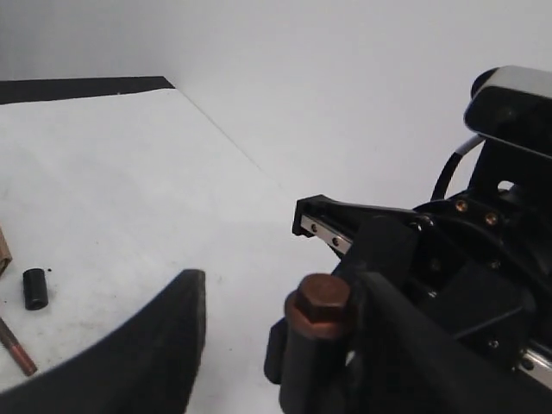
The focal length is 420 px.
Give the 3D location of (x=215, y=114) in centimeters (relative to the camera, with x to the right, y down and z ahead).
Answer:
(-11.9, -14.3, 82.1)

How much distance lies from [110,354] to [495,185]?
173mm

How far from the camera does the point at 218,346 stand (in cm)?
46.6

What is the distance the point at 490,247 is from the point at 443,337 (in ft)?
0.28

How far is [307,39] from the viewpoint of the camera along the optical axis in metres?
0.69

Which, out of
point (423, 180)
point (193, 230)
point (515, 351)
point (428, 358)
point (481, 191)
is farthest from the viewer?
point (423, 180)

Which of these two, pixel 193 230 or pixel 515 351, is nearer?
pixel 515 351

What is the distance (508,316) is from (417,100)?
22.29 inches

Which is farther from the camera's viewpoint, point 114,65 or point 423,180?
point 114,65

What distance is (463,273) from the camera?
14.4 centimetres

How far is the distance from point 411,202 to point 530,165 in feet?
1.80

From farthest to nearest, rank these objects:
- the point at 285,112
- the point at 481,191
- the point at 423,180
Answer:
the point at 285,112 → the point at 423,180 → the point at 481,191

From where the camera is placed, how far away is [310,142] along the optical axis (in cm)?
75.1

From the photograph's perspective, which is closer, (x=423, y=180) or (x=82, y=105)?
(x=82, y=105)

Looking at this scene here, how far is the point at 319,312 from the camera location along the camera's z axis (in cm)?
11.4

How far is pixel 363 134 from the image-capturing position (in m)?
0.70

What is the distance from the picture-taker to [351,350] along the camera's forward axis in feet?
0.38

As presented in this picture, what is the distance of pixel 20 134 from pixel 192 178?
0.23 meters

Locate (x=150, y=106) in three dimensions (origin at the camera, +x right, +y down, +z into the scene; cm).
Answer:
(-21.6, -14.1, 73.2)

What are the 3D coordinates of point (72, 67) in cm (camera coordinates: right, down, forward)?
(-44.6, -26.4, 94.0)

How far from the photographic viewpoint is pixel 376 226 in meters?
0.17

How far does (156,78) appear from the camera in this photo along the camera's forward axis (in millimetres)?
821

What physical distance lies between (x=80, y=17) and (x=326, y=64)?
21.24 inches
